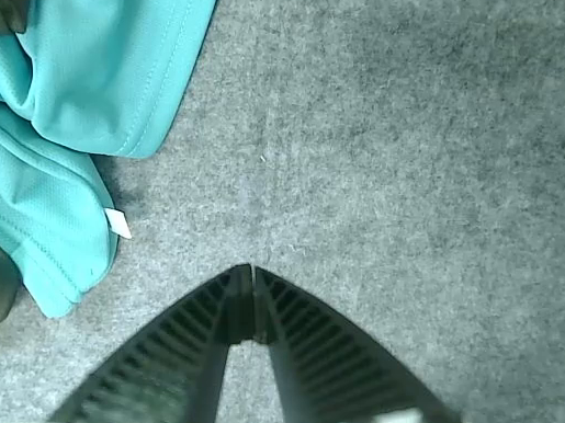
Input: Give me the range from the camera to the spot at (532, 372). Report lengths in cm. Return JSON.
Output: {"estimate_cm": 24.3}
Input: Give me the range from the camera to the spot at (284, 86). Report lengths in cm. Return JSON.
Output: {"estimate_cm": 21.6}
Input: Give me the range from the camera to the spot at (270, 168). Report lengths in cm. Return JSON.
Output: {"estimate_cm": 22.5}
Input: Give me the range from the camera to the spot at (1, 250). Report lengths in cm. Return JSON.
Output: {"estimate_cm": 23.4}
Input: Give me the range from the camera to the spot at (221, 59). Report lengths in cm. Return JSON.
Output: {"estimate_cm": 21.4}
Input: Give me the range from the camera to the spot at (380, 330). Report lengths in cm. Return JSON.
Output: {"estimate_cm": 24.3}
